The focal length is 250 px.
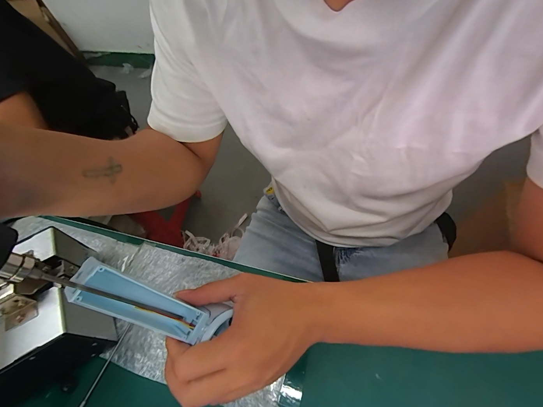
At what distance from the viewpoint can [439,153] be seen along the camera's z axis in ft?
0.761

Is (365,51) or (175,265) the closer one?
(365,51)

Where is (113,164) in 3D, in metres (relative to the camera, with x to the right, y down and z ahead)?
(-0.121, -0.030, 0.195)

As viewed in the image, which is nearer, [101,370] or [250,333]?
[250,333]

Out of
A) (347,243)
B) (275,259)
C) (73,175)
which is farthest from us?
(275,259)

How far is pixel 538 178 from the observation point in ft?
0.665

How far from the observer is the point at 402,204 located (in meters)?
0.317

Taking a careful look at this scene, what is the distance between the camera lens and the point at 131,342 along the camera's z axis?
0.269 m

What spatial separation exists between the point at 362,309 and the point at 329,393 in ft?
0.284

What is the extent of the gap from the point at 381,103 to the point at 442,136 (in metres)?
0.059

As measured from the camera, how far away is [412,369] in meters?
0.235

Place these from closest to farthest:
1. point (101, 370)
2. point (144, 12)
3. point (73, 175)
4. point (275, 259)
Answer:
point (73, 175), point (101, 370), point (275, 259), point (144, 12)

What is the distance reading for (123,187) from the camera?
0.206 meters

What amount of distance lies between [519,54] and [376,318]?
21.1cm

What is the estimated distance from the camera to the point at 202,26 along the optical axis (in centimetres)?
22.6

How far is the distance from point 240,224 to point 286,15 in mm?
1004

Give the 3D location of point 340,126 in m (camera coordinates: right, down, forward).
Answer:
(0.073, -0.082, 0.271)

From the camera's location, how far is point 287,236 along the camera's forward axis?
1.532 ft

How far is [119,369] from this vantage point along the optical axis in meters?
0.266

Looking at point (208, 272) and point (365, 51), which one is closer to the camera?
point (365, 51)

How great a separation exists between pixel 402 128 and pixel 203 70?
19.5cm

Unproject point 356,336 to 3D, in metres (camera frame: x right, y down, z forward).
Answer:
(0.073, 0.114, 0.219)

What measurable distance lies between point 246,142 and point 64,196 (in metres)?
0.213
